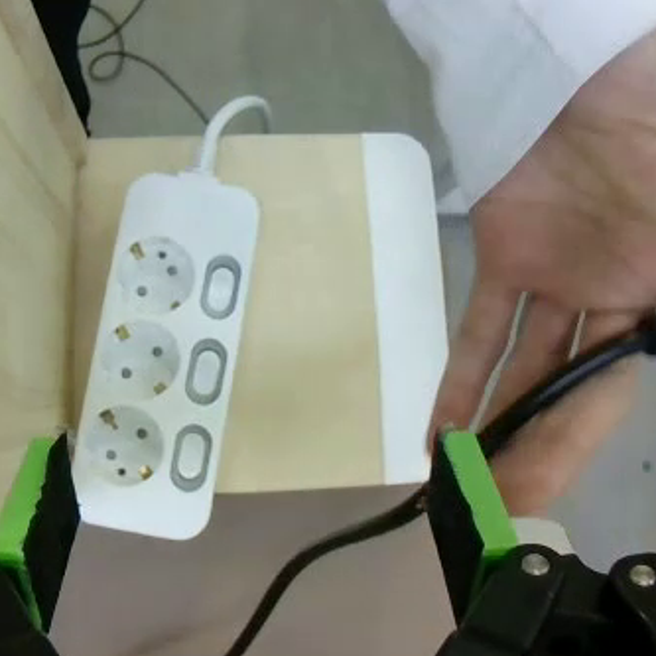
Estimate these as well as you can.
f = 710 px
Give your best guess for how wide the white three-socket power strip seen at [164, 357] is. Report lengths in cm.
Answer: 6.9 centimeters
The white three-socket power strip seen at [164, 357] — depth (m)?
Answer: 0.336 meters
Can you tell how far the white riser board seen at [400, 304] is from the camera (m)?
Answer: 0.382 meters
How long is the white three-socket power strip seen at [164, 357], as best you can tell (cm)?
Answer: 17.8 centimeters
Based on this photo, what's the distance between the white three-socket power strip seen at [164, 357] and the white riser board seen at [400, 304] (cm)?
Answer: 13.4 centimeters
